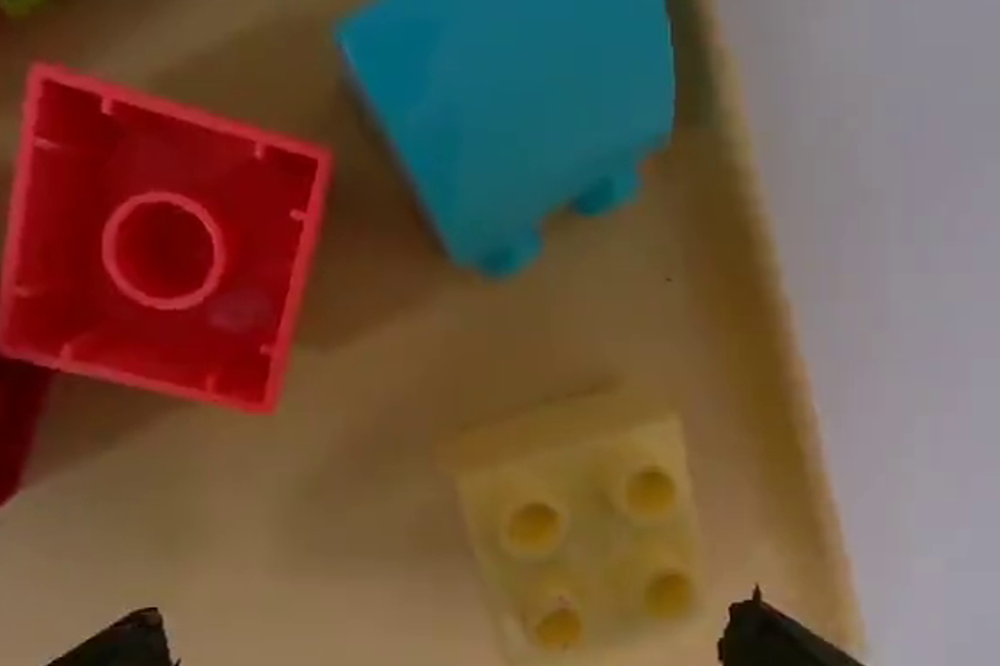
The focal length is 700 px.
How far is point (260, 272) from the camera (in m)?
0.084
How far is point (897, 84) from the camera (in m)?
0.110
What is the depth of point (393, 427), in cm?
11.1
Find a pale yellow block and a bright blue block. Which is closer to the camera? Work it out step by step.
Pale yellow block: at (585, 537), depth ≈ 9.9 cm
Bright blue block: at (510, 96), depth ≈ 7.4 cm
Comparison: 7.4 < 9.9
Closer: bright blue block
